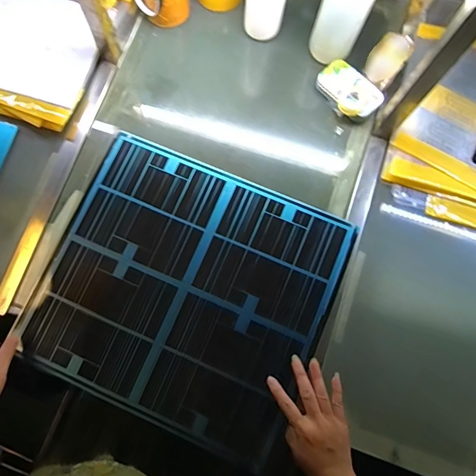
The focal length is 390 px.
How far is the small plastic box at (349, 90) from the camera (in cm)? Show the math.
Edge pixels: (322, 69), (371, 113)
Real size ≈ 11.9 cm
Size in pixels = √((371 - 322)² + (113 - 69)²) = 66 px
Distance from the camera = focal length · real size / size in pixels = 390 · 11.9 / 66 = 70.3 cm
